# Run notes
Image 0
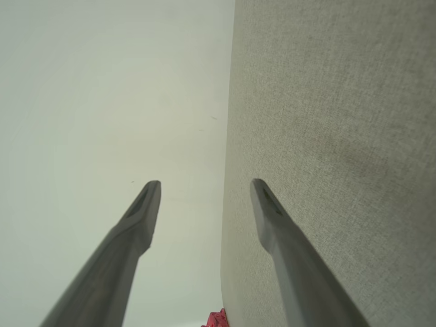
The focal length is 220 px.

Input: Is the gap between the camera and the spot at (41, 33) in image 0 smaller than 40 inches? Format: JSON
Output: {"value": true}
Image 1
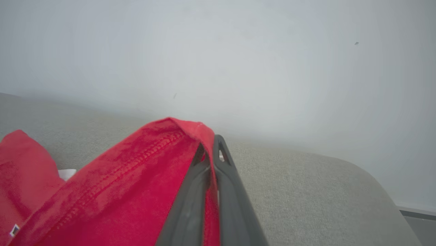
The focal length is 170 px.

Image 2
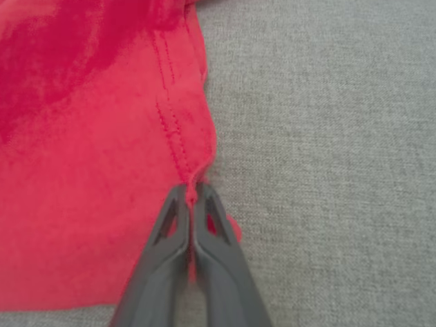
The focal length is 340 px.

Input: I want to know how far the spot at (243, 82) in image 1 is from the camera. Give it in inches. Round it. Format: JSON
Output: {"value_in": 16}
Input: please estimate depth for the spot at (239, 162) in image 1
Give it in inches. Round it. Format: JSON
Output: {"value_in": 12}
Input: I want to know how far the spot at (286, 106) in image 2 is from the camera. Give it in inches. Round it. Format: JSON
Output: {"value_in": 6}
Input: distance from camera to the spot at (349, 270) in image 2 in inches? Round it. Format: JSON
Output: {"value_in": 4}
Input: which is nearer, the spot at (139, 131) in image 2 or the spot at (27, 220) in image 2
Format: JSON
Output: {"value": "spot at (27, 220) in image 2"}
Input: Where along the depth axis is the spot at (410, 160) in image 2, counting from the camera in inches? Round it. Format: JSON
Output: {"value_in": 5}
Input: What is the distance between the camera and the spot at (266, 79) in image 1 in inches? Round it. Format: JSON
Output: {"value_in": 15}
